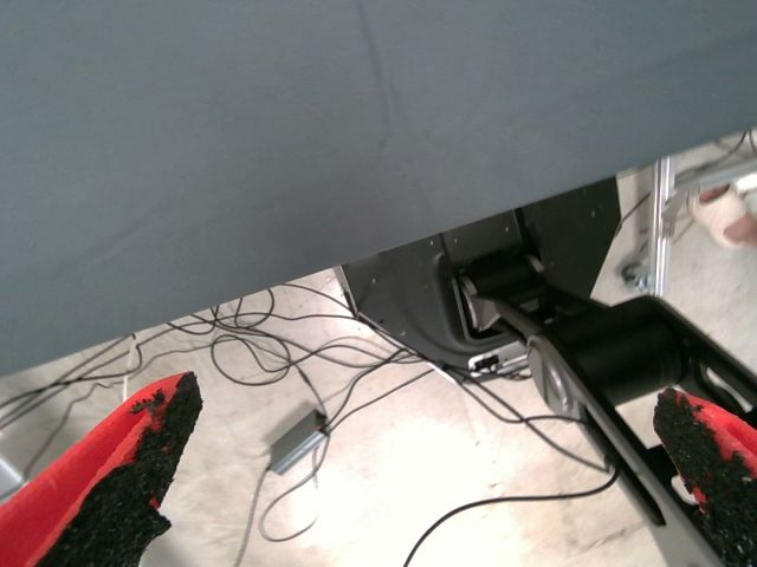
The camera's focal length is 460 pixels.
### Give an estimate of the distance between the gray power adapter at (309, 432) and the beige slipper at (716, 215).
1.378 m.

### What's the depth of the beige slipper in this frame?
1.368 m.

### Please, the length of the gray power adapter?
0.214 m.

